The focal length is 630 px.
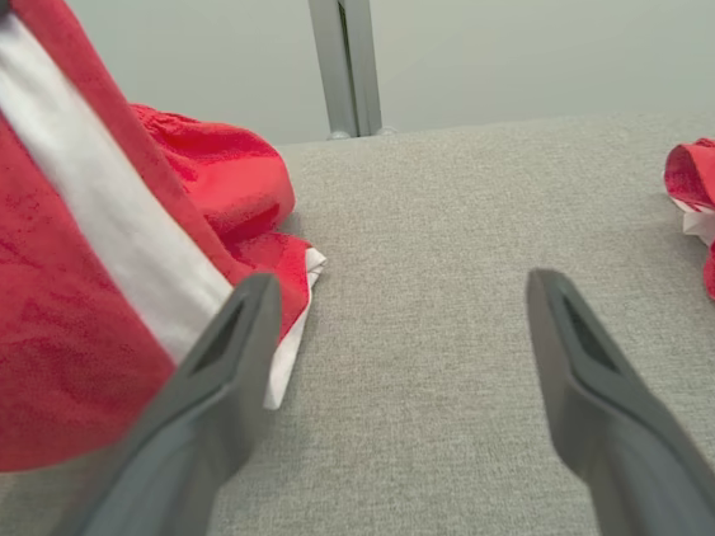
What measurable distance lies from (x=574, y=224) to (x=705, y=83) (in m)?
0.58

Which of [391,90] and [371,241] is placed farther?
[391,90]

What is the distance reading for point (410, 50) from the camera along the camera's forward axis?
79.6 cm

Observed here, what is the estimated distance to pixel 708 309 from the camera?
284 millimetres

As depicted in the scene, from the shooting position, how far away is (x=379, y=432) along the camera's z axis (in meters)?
0.25

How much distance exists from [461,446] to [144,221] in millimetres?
144

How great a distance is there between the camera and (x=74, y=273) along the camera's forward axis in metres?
0.17

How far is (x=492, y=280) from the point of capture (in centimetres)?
31.7

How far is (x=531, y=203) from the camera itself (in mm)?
373

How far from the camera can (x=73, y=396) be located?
0.19 meters

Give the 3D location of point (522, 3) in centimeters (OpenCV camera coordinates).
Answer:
(20.3, -32.5, 74.9)

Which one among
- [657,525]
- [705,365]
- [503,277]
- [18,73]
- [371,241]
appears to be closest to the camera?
[657,525]

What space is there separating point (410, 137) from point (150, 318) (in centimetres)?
35.4

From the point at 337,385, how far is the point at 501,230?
0.14m

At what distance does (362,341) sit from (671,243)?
0.17m

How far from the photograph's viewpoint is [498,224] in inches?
14.14

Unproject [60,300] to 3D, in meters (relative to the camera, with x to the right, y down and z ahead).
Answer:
(-0.082, 0.009, 0.176)

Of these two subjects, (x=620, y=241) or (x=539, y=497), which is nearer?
(x=539, y=497)

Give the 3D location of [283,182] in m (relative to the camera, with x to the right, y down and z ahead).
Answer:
(-0.040, -0.047, 0.348)

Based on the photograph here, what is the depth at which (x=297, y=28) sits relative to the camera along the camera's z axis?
0.79m

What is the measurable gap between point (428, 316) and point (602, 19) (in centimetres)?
62.0

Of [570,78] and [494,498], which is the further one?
[570,78]

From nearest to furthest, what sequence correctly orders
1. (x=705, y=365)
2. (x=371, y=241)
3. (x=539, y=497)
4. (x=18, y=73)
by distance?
(x=18, y=73) < (x=539, y=497) < (x=705, y=365) < (x=371, y=241)
